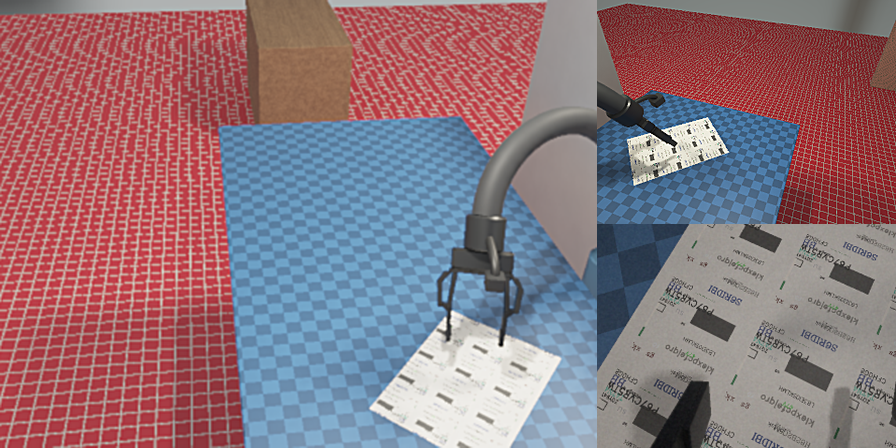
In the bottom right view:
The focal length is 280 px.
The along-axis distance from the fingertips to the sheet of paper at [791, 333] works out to 0.068 m.
